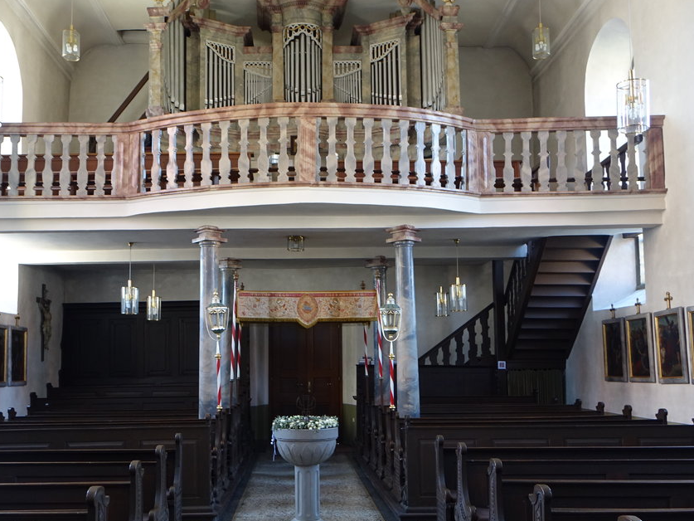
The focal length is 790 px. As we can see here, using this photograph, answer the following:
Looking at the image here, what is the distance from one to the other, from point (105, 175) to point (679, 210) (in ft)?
25.4

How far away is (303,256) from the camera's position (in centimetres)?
1356

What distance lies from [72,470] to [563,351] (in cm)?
1089

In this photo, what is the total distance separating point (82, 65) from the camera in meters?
16.4

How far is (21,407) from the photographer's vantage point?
1329cm

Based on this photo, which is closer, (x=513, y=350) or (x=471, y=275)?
(x=513, y=350)

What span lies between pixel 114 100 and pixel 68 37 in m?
3.76

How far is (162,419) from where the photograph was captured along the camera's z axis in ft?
32.4

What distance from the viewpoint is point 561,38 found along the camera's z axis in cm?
1504

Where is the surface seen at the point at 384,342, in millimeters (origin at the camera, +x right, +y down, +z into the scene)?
(617, 1365, 13117)

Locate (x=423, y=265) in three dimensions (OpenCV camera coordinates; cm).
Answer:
(166, 13, 1740)

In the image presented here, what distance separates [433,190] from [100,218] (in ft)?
14.9

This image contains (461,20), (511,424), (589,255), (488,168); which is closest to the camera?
(511,424)

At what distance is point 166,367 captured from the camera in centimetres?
1610

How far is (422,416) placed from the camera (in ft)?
35.0

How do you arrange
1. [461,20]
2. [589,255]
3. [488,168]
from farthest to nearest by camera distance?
[461,20] > [589,255] > [488,168]

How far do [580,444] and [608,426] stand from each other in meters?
0.36

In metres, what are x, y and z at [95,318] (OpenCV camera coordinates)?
(-5.25, 1.22, 16.14)

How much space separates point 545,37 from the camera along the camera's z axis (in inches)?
513

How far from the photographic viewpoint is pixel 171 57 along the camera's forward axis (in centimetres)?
1429

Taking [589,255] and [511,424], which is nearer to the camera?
[511,424]

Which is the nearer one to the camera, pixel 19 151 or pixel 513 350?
pixel 19 151

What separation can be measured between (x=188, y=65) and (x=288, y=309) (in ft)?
19.7
